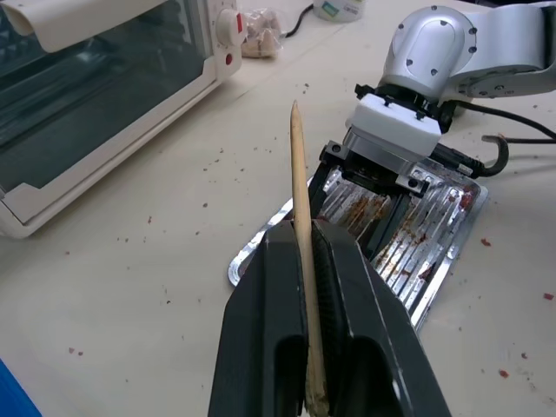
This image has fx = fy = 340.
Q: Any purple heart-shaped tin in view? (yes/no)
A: No
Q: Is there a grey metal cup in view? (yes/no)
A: No
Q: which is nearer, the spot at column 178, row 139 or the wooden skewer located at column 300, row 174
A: The wooden skewer located at column 300, row 174, it seems.
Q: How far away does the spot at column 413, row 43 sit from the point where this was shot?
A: Maybe 24.1 centimetres.
